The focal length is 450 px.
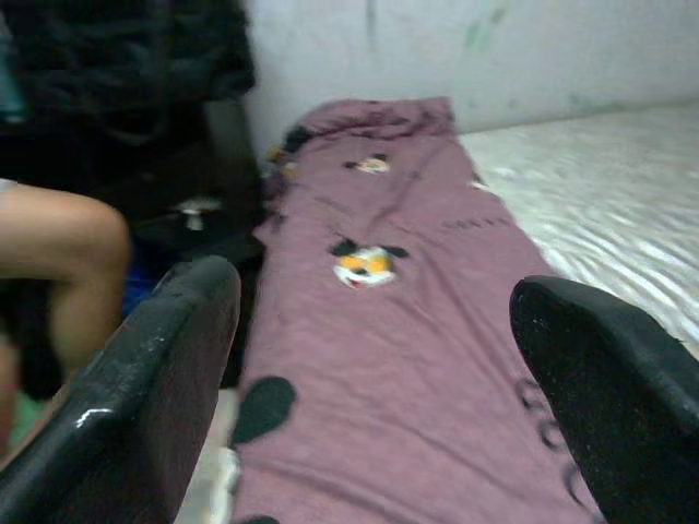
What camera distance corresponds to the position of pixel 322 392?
0.476 metres

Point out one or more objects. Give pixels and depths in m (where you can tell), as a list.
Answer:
- blanket (405, 326): 0.557 m
- pale wall (490, 55)

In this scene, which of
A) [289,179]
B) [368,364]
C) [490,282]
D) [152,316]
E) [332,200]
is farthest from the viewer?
[289,179]

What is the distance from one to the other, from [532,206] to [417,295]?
37.4 cm

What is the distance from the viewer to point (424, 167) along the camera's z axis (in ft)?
3.350

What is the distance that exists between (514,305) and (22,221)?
2.475 ft

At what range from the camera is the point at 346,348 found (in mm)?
534

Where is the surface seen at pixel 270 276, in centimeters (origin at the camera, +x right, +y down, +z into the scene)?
(-13.9, 2.6, 75.0)

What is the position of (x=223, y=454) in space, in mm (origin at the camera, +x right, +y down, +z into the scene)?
(-131, 196, 449)

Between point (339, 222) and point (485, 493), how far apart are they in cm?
57.4

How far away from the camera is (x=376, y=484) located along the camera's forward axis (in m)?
0.368

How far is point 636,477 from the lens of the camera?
64 mm

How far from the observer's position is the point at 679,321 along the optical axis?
52.0 cm

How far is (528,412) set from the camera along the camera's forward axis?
415 millimetres

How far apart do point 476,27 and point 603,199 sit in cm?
69.1

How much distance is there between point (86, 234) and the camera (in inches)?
26.87

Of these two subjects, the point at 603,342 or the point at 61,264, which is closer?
the point at 603,342

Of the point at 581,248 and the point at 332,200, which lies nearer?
the point at 581,248
